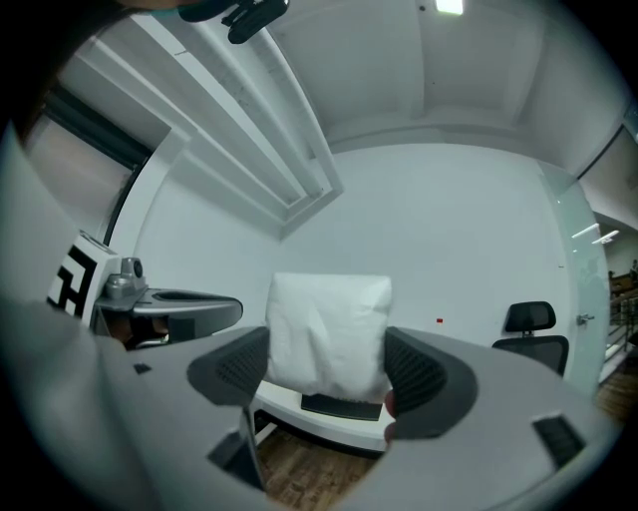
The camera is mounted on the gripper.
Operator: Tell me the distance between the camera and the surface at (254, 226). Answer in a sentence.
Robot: By my estimate, the surface at (254, 226) is 103.9 centimeters from the camera.
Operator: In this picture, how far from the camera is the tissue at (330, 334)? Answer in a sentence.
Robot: From the viewpoint of this photo, the tissue at (330, 334) is 8.7 centimeters away.
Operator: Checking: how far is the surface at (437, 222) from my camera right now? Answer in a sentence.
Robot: The camera is separated from the surface at (437, 222) by 83.8 centimeters.
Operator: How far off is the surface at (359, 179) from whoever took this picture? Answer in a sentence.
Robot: In this image, the depth of the surface at (359, 179) is roughly 117.7 centimeters.
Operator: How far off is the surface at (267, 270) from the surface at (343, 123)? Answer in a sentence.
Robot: Measured point to point, the surface at (343, 123) and the surface at (267, 270) are 224.8 centimeters apart.
